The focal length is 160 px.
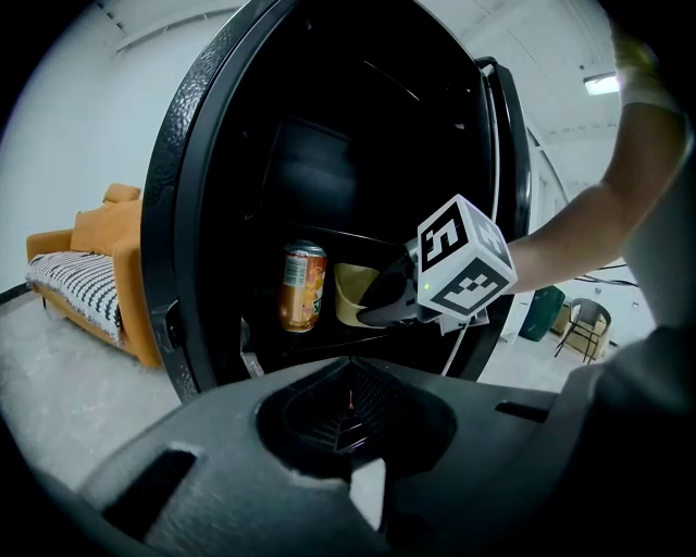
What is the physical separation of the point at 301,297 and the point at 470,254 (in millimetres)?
181

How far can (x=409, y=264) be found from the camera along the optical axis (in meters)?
0.199

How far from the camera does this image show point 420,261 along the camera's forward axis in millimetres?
149

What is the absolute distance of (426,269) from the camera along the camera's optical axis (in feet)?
0.449

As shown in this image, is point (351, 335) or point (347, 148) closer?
point (351, 335)

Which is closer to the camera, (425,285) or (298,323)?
(425,285)

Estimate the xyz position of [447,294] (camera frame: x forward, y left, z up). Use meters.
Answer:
(0.120, -0.081, -0.014)

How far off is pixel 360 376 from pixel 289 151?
431mm

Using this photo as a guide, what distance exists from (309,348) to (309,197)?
0.326 metres

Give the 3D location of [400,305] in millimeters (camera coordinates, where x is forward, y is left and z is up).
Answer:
(187, -63, -33)

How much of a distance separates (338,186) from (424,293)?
1.196 ft

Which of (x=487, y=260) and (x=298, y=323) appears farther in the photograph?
(x=298, y=323)

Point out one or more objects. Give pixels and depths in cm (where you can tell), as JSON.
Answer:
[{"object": "fridge", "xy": [179, 197]}, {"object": "shelf", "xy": [272, 338], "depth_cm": 19.5}]

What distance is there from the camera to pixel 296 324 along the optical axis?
212 millimetres

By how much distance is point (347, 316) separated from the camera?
0.866 ft

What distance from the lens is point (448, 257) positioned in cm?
11.4

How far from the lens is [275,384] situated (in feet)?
0.212

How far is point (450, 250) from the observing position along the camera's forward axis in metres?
0.114
